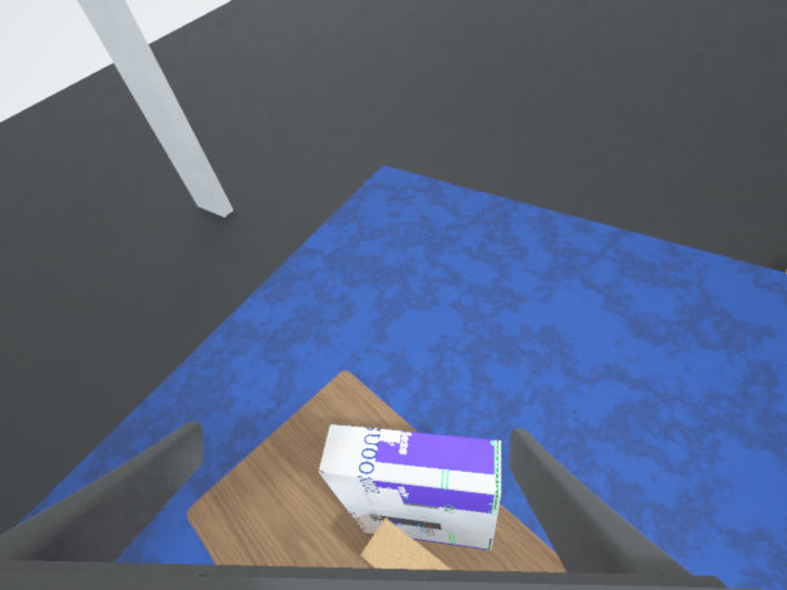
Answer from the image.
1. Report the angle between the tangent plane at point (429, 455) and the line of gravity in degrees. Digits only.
90
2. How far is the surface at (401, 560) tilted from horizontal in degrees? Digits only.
0
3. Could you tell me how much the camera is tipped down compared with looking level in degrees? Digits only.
49
